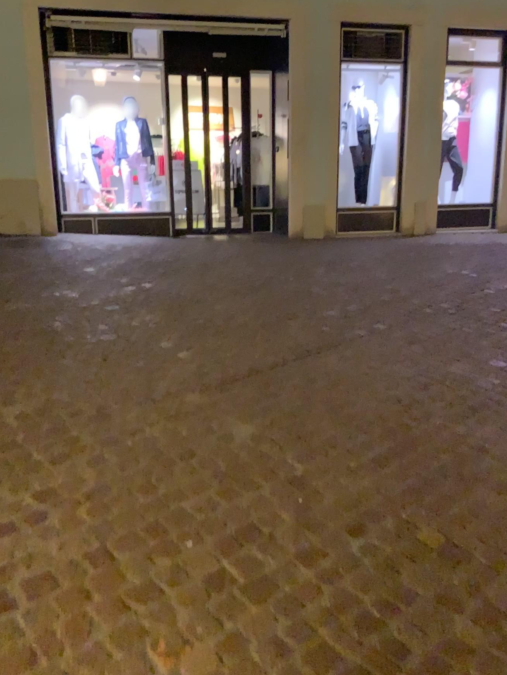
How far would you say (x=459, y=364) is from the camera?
3708mm

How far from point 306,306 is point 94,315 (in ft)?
5.03

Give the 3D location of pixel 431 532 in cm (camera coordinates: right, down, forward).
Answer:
(63, 69, 222)

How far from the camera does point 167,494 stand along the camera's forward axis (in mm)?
2336

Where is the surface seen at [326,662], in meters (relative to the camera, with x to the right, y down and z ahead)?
(0.19, 0.87, 1.67)

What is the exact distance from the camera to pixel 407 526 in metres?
2.24

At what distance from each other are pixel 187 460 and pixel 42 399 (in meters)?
0.89

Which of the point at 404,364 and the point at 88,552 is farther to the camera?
the point at 404,364

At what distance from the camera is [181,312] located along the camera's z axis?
438 cm

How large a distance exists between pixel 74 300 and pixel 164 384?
62.1 inches

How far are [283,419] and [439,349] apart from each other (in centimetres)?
142

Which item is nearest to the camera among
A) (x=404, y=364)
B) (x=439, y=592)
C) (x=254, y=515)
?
(x=439, y=592)

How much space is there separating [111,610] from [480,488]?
1.51 m

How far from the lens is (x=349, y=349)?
3.84 meters

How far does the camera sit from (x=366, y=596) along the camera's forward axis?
6.29ft

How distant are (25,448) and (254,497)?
3.25 ft

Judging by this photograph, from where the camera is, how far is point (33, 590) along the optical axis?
1854mm

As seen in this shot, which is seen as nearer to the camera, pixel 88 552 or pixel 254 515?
pixel 88 552

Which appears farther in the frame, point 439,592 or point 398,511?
point 398,511

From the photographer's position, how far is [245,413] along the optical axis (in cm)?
301

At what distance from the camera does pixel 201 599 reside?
187 cm

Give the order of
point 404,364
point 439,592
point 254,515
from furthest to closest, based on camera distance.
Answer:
point 404,364 → point 254,515 → point 439,592

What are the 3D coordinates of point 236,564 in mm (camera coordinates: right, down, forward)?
(-54, 732, 2013)
